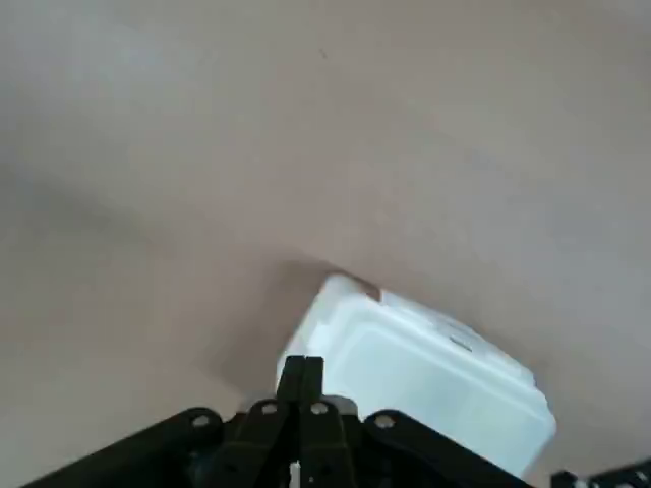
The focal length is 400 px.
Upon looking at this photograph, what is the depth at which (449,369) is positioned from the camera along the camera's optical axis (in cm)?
31.2

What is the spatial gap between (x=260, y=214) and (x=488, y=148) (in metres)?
0.250

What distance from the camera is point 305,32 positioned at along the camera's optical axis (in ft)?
1.233

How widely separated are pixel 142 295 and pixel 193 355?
0.083 metres

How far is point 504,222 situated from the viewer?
1.429ft

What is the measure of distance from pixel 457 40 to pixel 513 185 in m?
0.162

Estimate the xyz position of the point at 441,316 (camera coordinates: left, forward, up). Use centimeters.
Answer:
(-13.0, 44.8, -7.6)

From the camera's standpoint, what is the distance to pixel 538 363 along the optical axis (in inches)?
18.69

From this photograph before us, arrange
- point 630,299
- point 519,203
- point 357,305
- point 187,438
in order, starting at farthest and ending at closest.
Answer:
point 630,299 → point 519,203 → point 357,305 → point 187,438

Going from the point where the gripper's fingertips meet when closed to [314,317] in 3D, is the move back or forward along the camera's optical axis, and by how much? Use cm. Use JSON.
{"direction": "forward", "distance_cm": 21.1}

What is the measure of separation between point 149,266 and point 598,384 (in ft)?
1.808

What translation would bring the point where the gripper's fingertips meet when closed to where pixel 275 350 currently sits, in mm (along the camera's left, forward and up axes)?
(49, 277, -60)

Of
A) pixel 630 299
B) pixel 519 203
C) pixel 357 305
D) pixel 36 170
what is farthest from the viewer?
pixel 630 299

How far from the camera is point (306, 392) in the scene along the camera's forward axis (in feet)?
0.393

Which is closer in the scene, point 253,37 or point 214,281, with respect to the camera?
point 253,37

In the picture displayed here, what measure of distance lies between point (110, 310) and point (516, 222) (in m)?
0.445

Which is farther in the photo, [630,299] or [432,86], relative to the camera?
[630,299]

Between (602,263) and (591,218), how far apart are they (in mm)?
59

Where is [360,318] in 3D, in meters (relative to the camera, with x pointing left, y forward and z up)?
(-0.026, 0.308, -0.054)

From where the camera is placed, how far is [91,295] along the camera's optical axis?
399mm

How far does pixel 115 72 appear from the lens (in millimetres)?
364

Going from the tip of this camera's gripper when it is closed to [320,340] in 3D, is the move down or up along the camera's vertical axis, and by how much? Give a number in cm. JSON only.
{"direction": "down", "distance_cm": 2.2}

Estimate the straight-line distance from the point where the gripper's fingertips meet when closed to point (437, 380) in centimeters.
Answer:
19.0

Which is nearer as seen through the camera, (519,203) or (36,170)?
(36,170)

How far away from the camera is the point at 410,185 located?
16.38 inches

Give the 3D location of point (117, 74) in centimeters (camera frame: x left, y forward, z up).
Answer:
(19.5, 36.4, 16.3)

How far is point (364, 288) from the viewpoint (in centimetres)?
39.4
